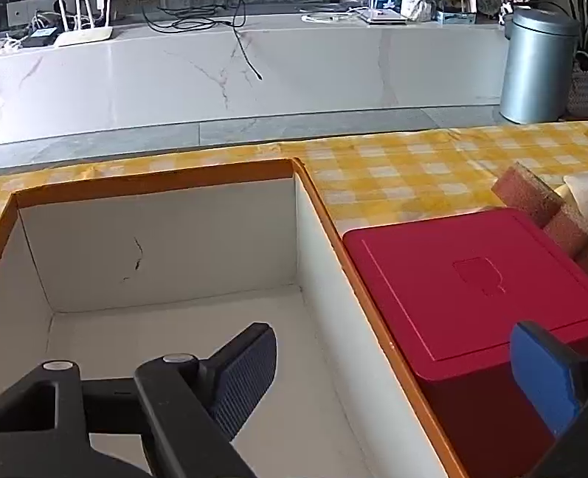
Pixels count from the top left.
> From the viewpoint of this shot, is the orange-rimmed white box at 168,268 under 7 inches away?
No
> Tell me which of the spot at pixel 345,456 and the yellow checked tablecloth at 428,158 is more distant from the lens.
yellow checked tablecloth at 428,158
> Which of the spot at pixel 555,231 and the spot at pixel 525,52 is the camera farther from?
spot at pixel 525,52
